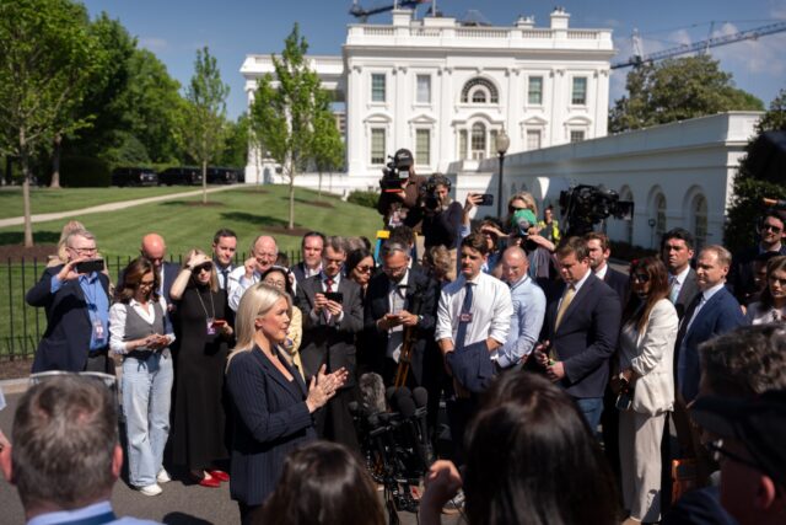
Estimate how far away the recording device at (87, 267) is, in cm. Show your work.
Edge pixels: (75, 269), (104, 263)
Real size across the view ≈ 18.9 cm
Apparent size = √((104 − 75)² + (269 − 263)²) = 30 px
Focal length ≈ 700 px
Distance = focal length × real size / apparent size = 700 × 18.9 / 30 = 441.0 cm
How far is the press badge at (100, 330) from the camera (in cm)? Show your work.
Edge pixels: (99, 319), (99, 340)
Real size across the view ≈ 14.5 cm
Apparent size = 340 − 319 = 21 px
Distance = focal length × real size / apparent size = 700 × 14.5 / 21 = 483.3 cm
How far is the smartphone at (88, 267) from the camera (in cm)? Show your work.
Edge pixels: (75, 269), (104, 263)
Real size across the view ≈ 18.7 cm
Apparent size = √((104 − 75)² + (269 − 263)²) = 30 px
Distance = focal length × real size / apparent size = 700 × 18.7 / 30 = 436.3 cm
